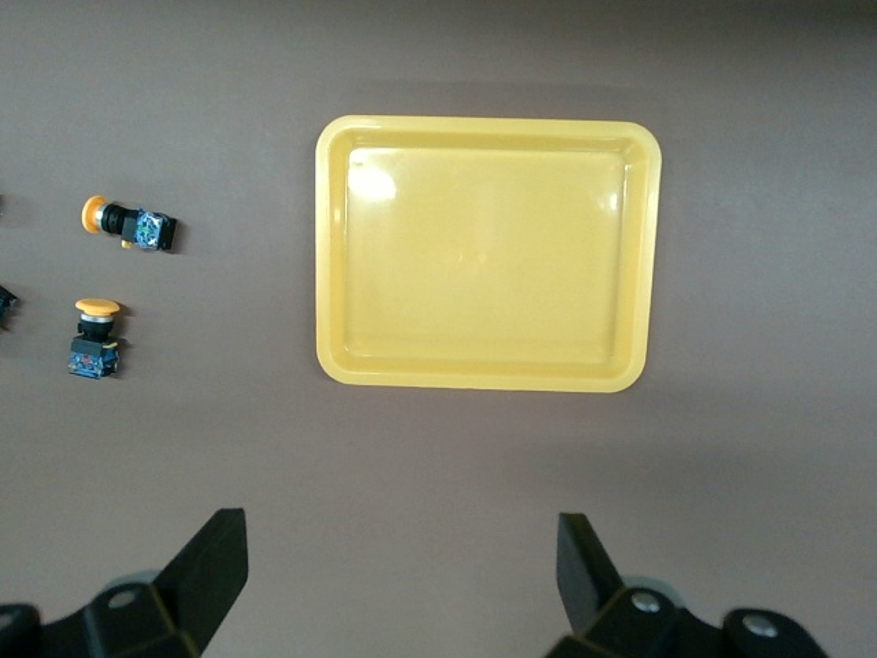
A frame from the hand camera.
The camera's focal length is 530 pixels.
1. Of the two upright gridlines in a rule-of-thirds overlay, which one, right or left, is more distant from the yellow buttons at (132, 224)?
right
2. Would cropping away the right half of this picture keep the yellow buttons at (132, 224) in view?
yes
